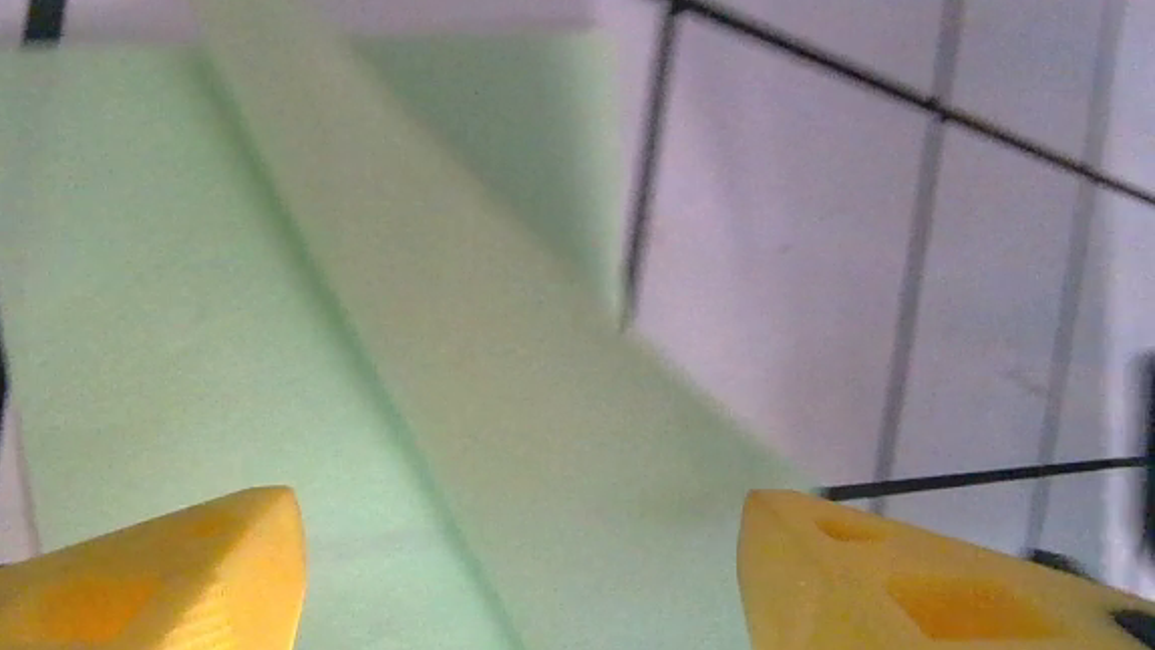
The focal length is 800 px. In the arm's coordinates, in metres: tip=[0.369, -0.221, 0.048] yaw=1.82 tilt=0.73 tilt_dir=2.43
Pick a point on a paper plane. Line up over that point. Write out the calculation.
Paper plane: at (373, 355)
Going straight down, the gripper lands at: (377, 442)
Offset right in the image ≈ -0.001 m
Offset up in the image ≈ 0.014 m
Image right, in the arm's axes = (cos(yaw), sin(yaw)) = (cos(1.82), sin(1.82)) = (-0.247, 0.969)
Image up, in the arm's axes = (-sin(yaw), cos(yaw)) = (-0.969, -0.247)
Move = offset right × image right + offset up × image up = -0.001 × (-0.247, 0.969) + 0.014 × (-0.969, -0.247) = (-0.013, -0.004) m
Target = tip + move = (0.369, -0.221) + (-0.013, -0.004) = (0.356, -0.225) m
Distance to move = √((-0.013)² + (-0.004)²) = 0.014 m
Lined up to begin with (within 0.02 m)? 0.014 < 0.02, so yes
